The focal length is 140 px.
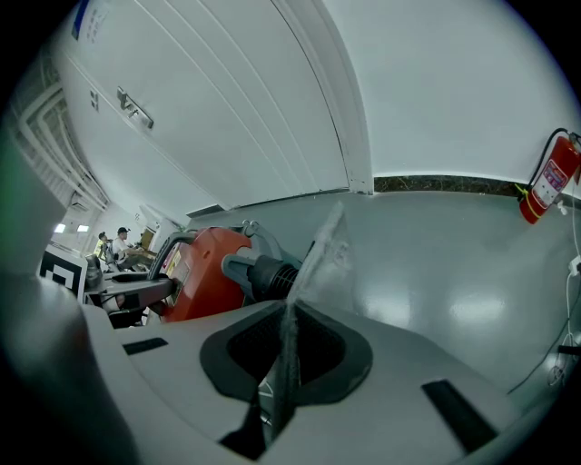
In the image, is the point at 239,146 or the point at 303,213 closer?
the point at 239,146

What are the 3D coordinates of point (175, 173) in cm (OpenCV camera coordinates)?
(-88.9, -46.2, 82.3)

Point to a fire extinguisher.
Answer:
(550,186)

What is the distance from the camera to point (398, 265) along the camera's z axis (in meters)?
0.40

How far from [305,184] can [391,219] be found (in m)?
0.43

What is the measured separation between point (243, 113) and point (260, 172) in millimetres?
296

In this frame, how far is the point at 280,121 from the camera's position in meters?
0.41

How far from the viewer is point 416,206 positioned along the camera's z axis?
1.464ft

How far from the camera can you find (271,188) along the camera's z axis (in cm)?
75.9

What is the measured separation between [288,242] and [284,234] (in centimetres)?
5.2

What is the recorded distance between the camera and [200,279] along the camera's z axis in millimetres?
143

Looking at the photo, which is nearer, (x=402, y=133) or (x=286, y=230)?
(x=402, y=133)

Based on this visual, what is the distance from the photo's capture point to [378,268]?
1.420 feet

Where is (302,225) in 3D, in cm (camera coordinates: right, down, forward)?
(5.8, -4.0, 67.4)

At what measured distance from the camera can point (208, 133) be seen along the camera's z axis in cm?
48.8

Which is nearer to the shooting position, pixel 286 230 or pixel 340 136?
pixel 340 136

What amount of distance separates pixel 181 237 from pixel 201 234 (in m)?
0.03

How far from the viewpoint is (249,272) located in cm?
16.0
